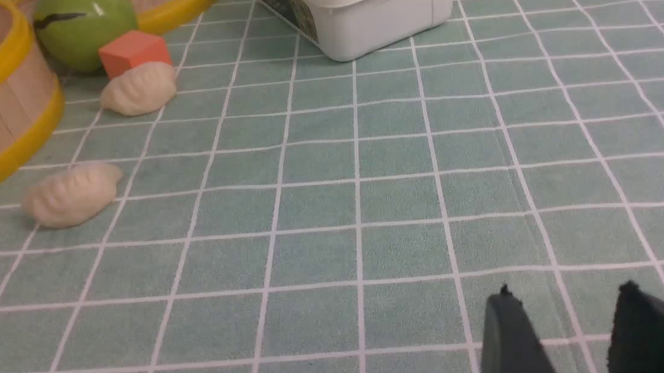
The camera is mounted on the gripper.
| sensor-to-point x=554, y=51 distance (centimetres) | 42.2 |
| closer to viewer point x=145, y=221 vs point x=133, y=52 | point x=145, y=221 |
| point x=133, y=52 to point x=554, y=51 dist (centimetres) | 31.7 |
| point x=402, y=9 z-depth (centimetres) | 43.7 |
| point x=548, y=80 camera depth (centimetres) | 39.3 |
| distance camera to point x=637, y=307 (centimetres) | 10.7 |
